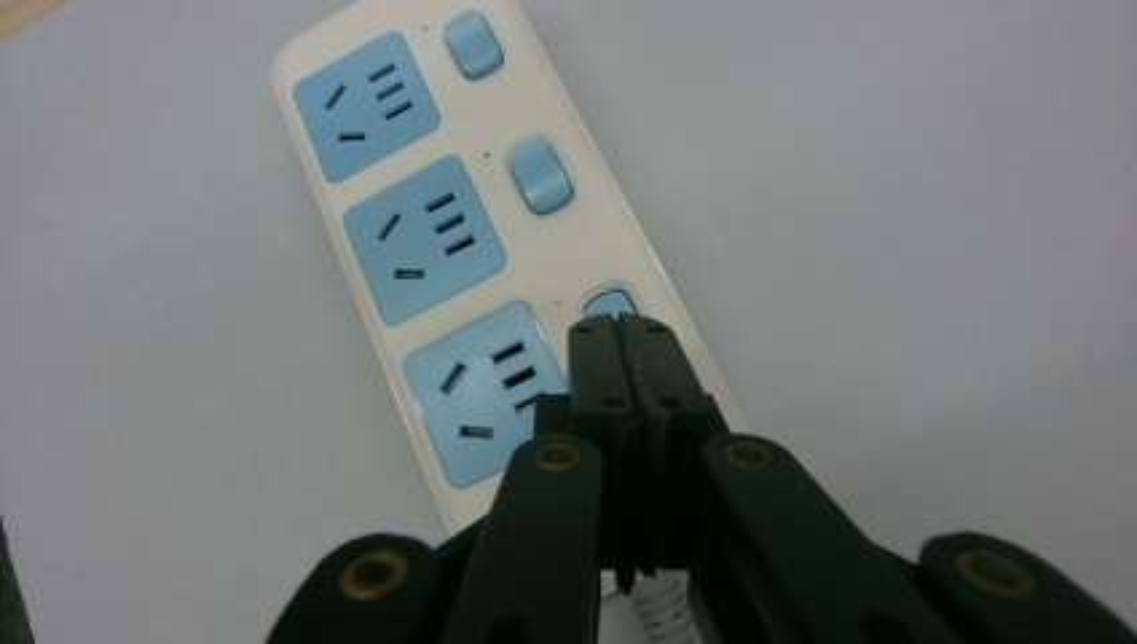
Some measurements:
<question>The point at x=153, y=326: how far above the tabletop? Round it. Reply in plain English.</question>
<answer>It's 0 centimetres up.</answer>
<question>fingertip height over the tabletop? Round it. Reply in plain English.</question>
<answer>I'd estimate 5 centimetres.</answer>
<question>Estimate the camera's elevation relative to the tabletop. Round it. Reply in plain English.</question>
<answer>The camera is at 16 centimetres.</answer>
